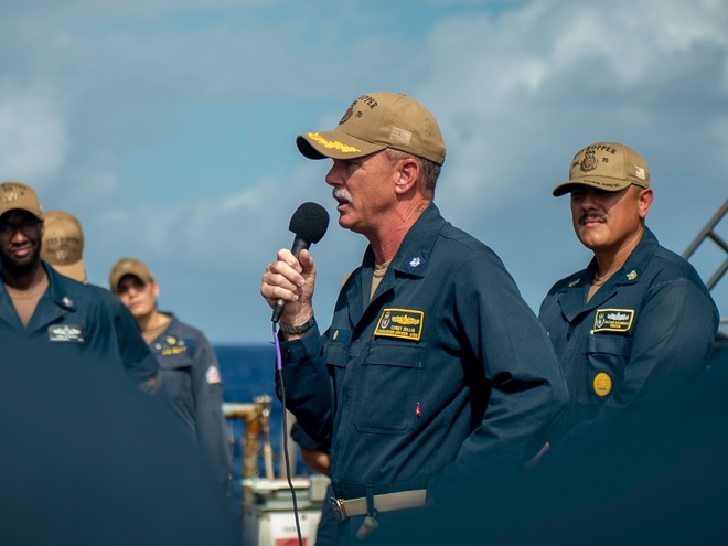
What does the handheld microphone @ column 304, row 236 measure across, in cm? Digits only.
Answer: 6
Check whether the width of the sailor in tan cap @ column 409, row 331 is under 60 cm. (Y/N)
Answer: Y
Estimate the distance from the camera to the handheld microphone @ column 304, row 236. In cm, please. Digits only.
Answer: 399
Please estimate the real-world length of the handheld microphone @ column 304, row 236, taking its longest visible dimension. In cm, please. Digits only.
Answer: 25
